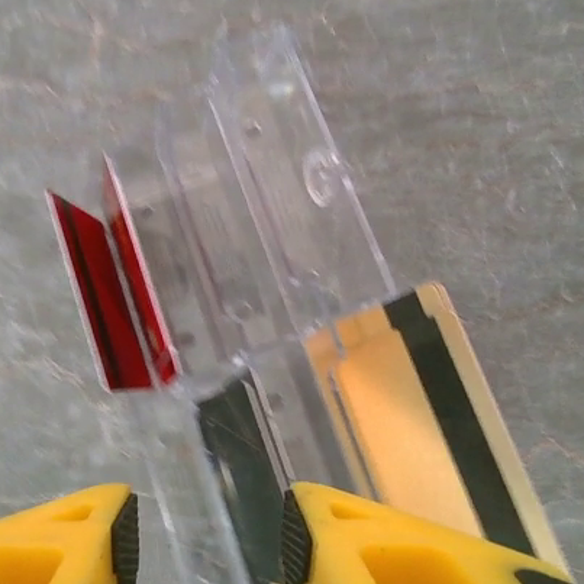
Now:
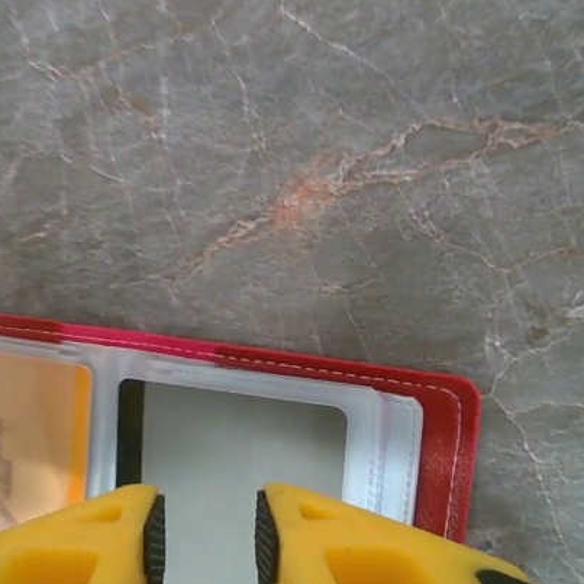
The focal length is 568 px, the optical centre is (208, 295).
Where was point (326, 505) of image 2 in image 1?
on the gripper
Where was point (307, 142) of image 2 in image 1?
out of view
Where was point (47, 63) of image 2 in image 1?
out of view
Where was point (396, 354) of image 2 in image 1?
out of view
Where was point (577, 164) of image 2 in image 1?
out of view
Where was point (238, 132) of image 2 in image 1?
out of view
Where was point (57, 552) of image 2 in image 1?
on the gripper
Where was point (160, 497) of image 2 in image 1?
on the gripper
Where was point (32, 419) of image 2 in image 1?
out of view
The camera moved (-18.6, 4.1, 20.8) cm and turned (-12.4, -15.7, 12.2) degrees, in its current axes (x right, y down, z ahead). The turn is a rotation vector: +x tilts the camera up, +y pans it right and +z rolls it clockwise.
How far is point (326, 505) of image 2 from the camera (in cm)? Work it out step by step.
Same point in image 1: it moves with the camera, so can't triangulate
Estimated depth ~ 8.1 cm
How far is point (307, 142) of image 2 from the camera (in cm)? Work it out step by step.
Same point in image 1: out of view, so can't triangulate
Estimated depth ~ 13.0 cm
